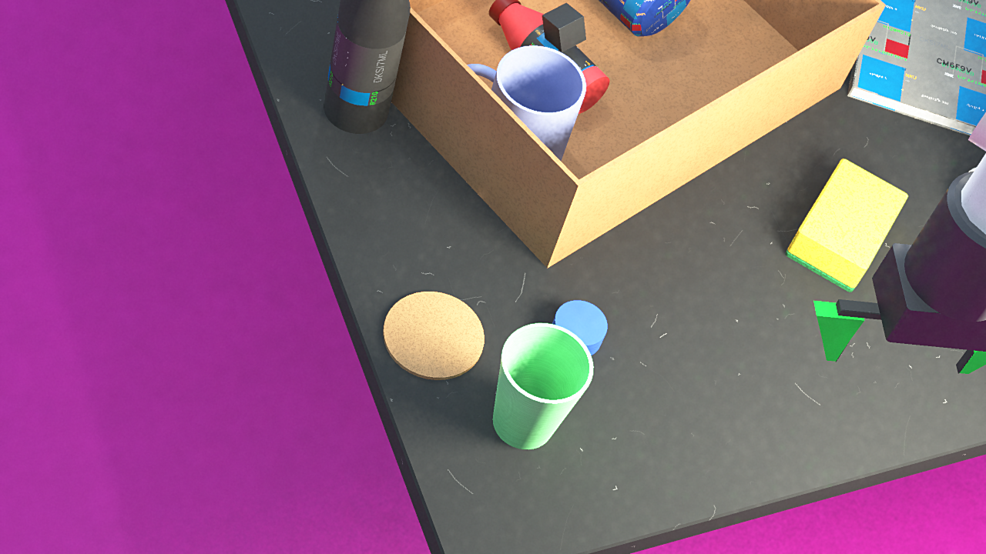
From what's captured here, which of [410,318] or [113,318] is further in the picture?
[113,318]

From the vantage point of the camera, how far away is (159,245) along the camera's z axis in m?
2.158

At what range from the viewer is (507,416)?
1309 mm

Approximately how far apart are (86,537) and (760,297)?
88.0cm

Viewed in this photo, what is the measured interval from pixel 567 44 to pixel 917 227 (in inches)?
14.78

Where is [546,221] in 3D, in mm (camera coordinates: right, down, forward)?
(46, -48, 1418)

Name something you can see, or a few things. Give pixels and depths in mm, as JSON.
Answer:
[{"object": "cup", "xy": [541, 375], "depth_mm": 1345}, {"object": "cube", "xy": [564, 27], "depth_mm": 1508}]

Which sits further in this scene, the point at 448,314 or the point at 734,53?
the point at 734,53

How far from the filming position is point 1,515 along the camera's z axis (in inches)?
75.09

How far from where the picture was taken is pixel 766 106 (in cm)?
153.2

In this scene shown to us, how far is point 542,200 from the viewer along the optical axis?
4.617ft

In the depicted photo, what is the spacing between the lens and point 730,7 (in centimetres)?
167.9

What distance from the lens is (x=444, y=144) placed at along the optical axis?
148.8cm

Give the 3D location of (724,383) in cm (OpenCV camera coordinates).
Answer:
(19.9, 9.2, 141.8)

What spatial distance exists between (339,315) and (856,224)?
847mm

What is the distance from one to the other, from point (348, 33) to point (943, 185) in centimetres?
60.5

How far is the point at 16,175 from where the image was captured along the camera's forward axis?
2178mm

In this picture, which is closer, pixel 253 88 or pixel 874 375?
pixel 874 375
